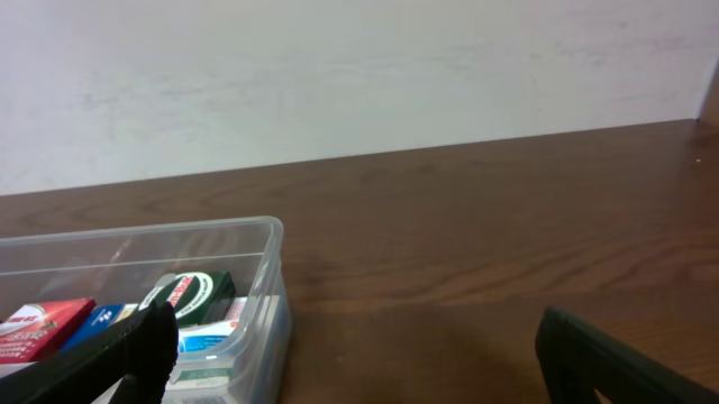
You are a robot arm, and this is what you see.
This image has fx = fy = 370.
Prompt: how far left-right is the container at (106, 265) relative to the hand
1: left: 9 in
2: right: 9 in
Response: 1

Prompt: how far left-right is the red box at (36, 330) relative to the hand
1: right: 10 in
2: left: 10 in
Response: 2

Prompt: Does the TCP fall short of the red box after 14 in along its heading?
1: Yes
2: No
Response: 2

